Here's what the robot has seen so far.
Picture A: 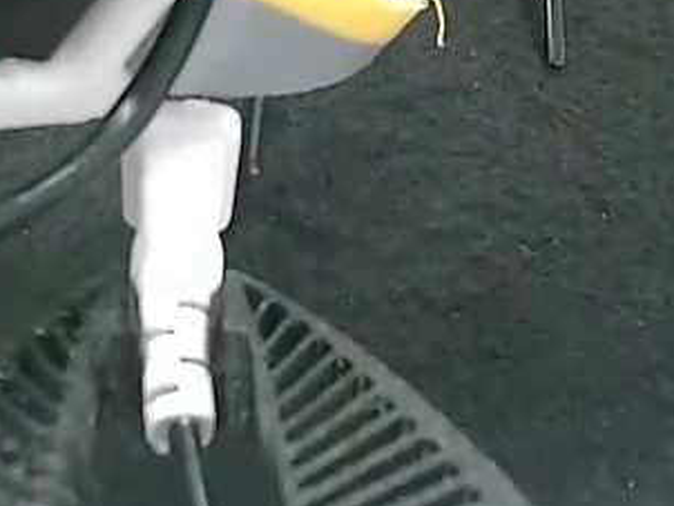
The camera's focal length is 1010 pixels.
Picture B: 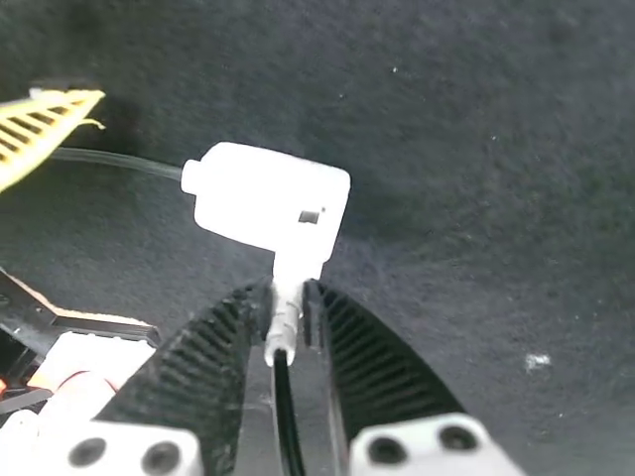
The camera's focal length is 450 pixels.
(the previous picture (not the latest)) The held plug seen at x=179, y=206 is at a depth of 13.1 centimetres.
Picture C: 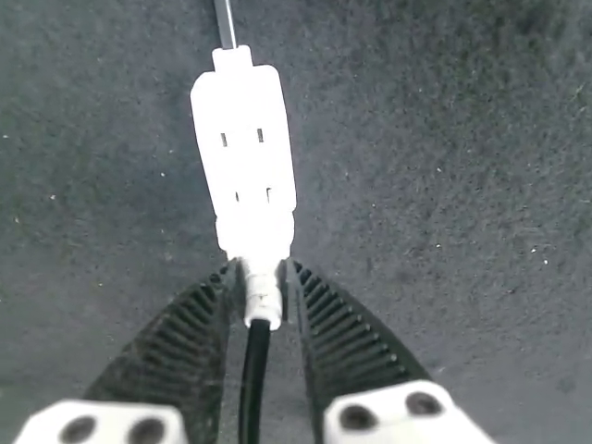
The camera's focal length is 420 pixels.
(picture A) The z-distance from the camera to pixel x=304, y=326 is 12.1 centimetres.
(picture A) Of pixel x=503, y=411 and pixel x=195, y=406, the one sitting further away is pixel x=503, y=411.
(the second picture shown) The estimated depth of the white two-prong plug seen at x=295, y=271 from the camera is 14.0 centimetres.
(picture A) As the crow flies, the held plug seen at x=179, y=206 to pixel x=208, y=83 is 1.8 centimetres.
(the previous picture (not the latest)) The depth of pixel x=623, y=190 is 13.8 centimetres.
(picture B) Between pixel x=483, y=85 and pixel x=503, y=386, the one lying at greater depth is pixel x=503, y=386.
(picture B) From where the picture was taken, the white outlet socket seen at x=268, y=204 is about 14.4 centimetres away.
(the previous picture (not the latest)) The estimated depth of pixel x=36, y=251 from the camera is 21.1 centimetres.
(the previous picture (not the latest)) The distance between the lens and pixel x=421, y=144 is 14.1 centimetres.
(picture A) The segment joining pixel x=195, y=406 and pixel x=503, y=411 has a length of 11.6 centimetres.
